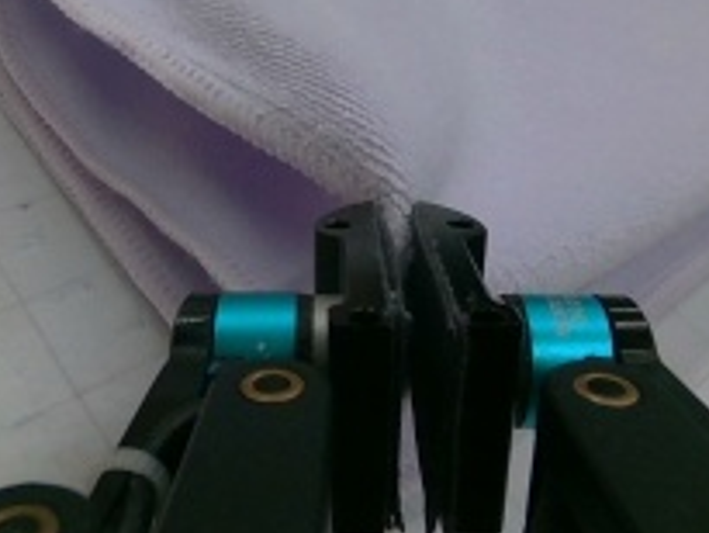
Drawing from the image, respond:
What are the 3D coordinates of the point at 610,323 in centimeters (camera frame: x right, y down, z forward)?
(2.8, 0.6, 8.4)

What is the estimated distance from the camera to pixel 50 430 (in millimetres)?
133

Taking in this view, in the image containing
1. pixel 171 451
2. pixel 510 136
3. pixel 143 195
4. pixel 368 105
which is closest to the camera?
pixel 171 451

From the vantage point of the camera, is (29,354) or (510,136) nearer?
(29,354)

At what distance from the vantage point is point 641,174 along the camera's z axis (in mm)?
184

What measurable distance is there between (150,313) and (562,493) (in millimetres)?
102

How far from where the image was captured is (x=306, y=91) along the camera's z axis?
0.123 metres

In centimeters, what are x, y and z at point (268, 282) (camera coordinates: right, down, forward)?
(-1.7, 0.3, 14.5)

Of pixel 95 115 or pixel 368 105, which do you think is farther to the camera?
pixel 95 115

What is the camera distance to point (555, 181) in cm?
17.4

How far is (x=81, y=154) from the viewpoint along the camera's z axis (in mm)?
159

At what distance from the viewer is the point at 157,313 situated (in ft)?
0.501

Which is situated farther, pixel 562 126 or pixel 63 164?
pixel 562 126

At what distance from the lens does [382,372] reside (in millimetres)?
81

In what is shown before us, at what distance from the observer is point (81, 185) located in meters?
0.163

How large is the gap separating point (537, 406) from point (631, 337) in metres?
0.015

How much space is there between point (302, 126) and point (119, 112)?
0.067 m

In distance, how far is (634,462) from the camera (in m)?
0.064

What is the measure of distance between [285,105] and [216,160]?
4.4 centimetres

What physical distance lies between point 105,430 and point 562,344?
0.089 m

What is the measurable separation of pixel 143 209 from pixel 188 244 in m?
0.015

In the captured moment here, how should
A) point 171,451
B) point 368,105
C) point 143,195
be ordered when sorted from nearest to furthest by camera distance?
point 171,451 → point 368,105 → point 143,195

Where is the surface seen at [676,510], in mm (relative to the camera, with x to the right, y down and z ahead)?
(24, 18, 59)
